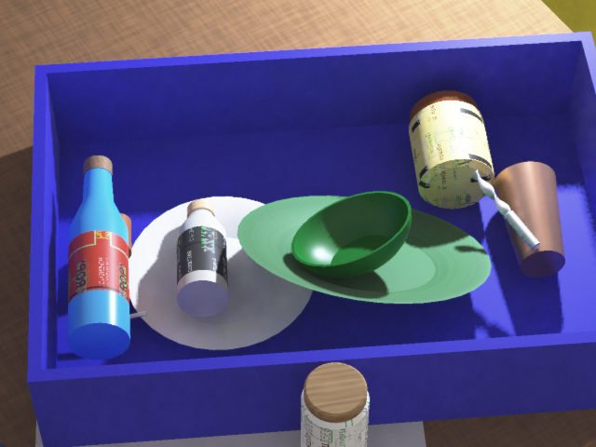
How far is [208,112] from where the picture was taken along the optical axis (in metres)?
1.786

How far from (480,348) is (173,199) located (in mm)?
426

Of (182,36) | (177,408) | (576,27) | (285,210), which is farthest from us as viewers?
(576,27)

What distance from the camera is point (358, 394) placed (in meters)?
1.456

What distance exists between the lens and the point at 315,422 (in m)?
1.460

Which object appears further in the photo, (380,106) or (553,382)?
(380,106)

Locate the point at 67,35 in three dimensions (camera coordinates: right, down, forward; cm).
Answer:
(-27.4, -22.3, 192.1)

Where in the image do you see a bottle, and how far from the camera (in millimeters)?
(201, 262), 1618 millimeters

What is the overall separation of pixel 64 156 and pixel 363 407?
52.3cm

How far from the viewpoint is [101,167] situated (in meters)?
1.684

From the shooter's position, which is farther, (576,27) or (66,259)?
(576,27)

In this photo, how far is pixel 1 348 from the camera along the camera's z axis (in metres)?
1.645

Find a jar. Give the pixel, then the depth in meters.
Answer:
(449, 149), 1.698 meters

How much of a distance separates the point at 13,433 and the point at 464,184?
1.750 ft

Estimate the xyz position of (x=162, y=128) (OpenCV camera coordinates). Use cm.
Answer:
(-15.1, -10.6, 180.1)

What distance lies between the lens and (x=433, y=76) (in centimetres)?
177.2

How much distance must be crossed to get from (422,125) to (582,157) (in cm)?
18.7

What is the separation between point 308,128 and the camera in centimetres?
182.1

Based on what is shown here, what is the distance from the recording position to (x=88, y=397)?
150.6 centimetres
